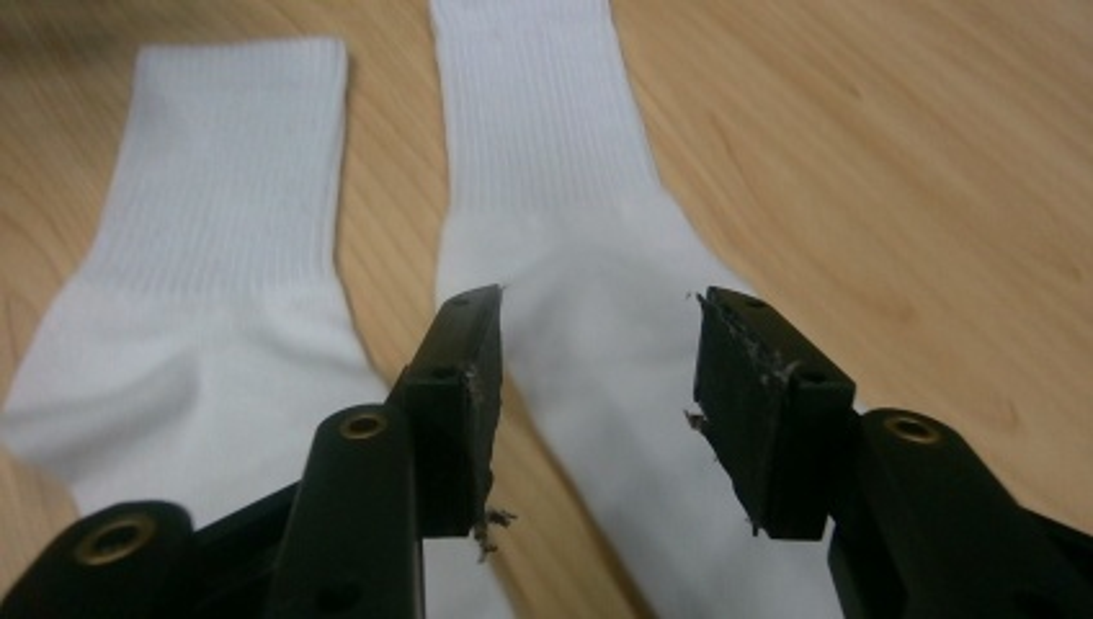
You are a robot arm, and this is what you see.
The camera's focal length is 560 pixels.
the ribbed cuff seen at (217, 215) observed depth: 17.6 cm
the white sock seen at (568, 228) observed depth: 18.8 cm
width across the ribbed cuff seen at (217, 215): 7.2 cm
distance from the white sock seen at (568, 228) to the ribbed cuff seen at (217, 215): 11.2 cm
